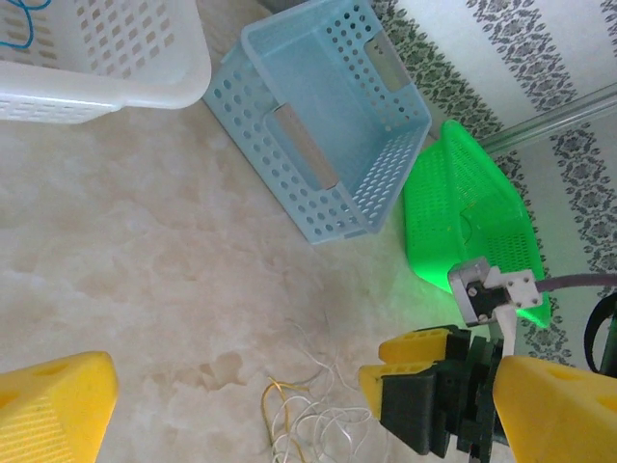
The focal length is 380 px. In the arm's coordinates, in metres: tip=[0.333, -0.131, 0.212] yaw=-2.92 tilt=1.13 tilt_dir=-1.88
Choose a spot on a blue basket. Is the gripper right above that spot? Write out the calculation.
Blue basket: at (315, 96)
Spot straight below the gripper: (56, 393)
Gap right in the image ~ 0.203 m
Gap up in the image ~ 0.360 m
Image right, in the arm's axes = (cos(yaw), sin(yaw)) = (cos(-2.92), sin(-2.92)) = (-0.976, -0.220)
Image up, in the arm's axes = (-sin(yaw), cos(yaw)) = (0.220, -0.976)
Move = gap right * image right + gap up * image up = 0.203 * (-0.976, -0.220) + 0.360 * (0.220, -0.976) = (-0.119, -0.396) m
New position = tip + move = (0.333, -0.131) + (-0.119, -0.396) = (0.214, -0.527) m
Distance to move = sqrt((-0.119)**2 + (-0.396)**2) = 0.413 m
Lined up (within 0.02 m)? 0.413 >= 0.02, so no
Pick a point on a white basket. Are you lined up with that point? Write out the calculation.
White basket: at (99, 57)
Spot straight below the gripper: (56, 393)
Gap right in the image ~ -0.039 m (measured in the arm's xy plane; from this camera angle, the point appears right of the landing spot)
Gap up in the image ~ 0.208 m
Image right, in the arm's axes = (cos(yaw), sin(yaw)) = (cos(-2.92), sin(-2.92)) = (-0.976, -0.220)
Image up, in the arm's axes = (-sin(yaw), cos(yaw)) = (0.220, -0.976)
Move = gap right * image right + gap up * image up = -0.039 * (-0.976, -0.220) + 0.208 * (0.220, -0.976) = (0.084, -0.194) m
New position = tip + move = (0.333, -0.131) + (0.084, -0.194) = (0.417, -0.325) m
Distance to move = sqrt(0.084**2 + (-0.194)**2) = 0.211 m
Lined up (within 0.02 m)? 0.211 >= 0.02, so no
